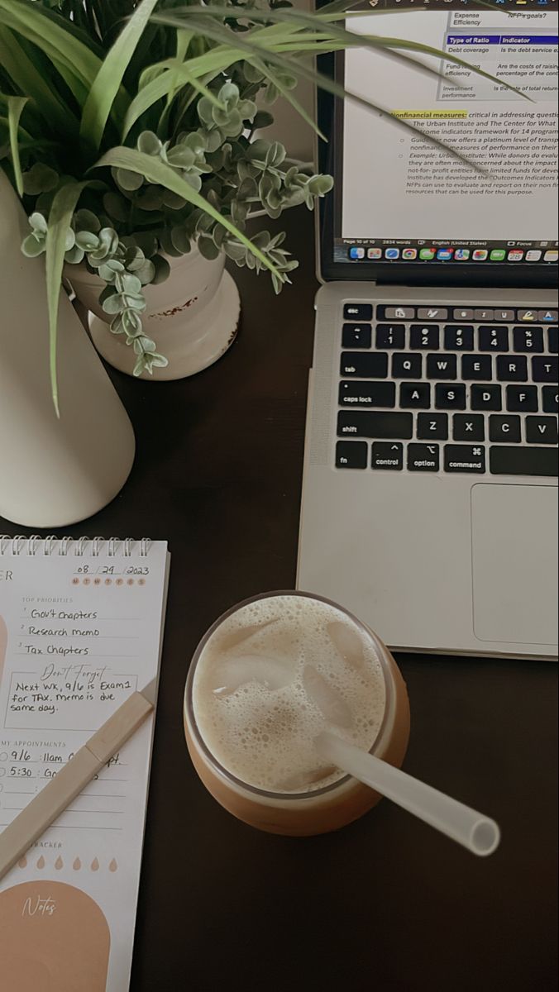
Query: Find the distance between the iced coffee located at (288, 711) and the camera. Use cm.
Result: Roughly 48.0 centimetres.
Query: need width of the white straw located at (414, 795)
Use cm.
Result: The white straw located at (414, 795): about 1.1 centimetres.
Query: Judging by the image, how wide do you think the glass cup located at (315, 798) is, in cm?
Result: Best guess: 9.4 centimetres.
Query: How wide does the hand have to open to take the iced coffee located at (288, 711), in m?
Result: Something like 0.095 metres.
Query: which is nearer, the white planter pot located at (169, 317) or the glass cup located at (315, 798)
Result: The glass cup.
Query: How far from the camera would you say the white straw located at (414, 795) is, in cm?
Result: Somewhere near 39.9 centimetres.
